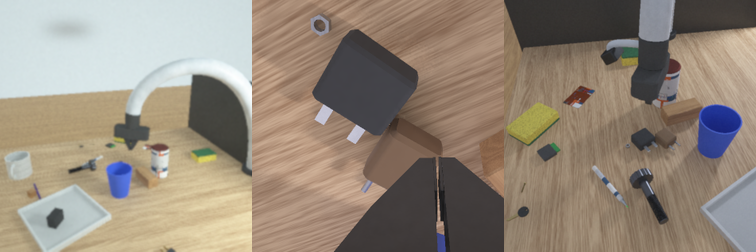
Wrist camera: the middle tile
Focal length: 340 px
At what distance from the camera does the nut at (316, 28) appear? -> About 19.5 centimeters from the camera.
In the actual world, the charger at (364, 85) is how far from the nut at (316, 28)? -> The distance is about 4.2 centimeters.
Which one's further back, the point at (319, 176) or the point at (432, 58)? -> That would be the point at (319, 176).
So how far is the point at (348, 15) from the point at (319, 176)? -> The distance is about 11.5 centimeters.
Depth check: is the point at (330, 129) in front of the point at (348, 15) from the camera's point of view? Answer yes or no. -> No.
